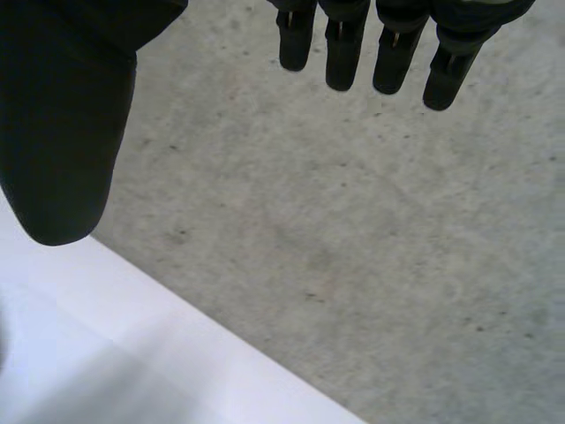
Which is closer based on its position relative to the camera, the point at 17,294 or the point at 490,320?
the point at 17,294

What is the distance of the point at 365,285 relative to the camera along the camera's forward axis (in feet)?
1.628

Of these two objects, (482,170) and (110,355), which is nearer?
(110,355)

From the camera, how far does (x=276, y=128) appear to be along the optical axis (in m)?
0.479

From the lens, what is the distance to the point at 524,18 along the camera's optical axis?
0.466 meters

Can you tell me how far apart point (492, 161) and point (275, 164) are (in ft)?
0.996

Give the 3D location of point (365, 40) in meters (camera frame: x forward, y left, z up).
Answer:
(0.471, -0.117, 0.230)

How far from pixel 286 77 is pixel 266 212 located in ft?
0.614

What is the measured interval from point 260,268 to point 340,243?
0.117m

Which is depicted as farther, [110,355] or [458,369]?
[458,369]

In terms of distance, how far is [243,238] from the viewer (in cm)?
48.9

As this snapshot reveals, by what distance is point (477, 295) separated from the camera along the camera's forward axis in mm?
499

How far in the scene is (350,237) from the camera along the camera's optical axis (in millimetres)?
491

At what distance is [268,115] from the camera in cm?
47.8

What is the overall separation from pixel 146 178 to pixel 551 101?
1.876 ft

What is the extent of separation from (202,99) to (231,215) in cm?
16.5

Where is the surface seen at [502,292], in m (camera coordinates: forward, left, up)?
(0.500, -0.324, -0.121)

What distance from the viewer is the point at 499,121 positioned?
48.0cm

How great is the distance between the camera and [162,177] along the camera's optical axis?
48.2 cm

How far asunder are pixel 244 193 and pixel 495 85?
37.9cm

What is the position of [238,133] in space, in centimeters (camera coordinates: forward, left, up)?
(47.9, 5.6, 10.3)
